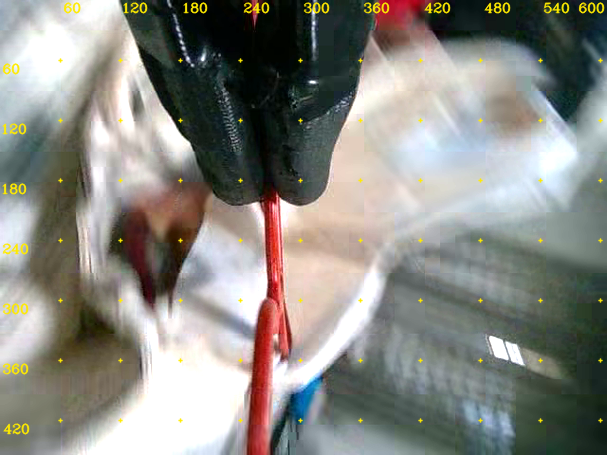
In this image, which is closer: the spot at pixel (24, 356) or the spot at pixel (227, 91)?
spot at pixel (227, 91)
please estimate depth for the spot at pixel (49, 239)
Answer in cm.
16
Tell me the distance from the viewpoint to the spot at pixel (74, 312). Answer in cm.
18
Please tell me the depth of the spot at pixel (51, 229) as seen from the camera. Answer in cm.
16
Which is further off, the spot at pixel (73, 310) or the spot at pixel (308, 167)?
spot at pixel (73, 310)
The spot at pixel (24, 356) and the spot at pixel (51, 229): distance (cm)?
6
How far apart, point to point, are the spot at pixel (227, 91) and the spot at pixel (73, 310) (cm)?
17
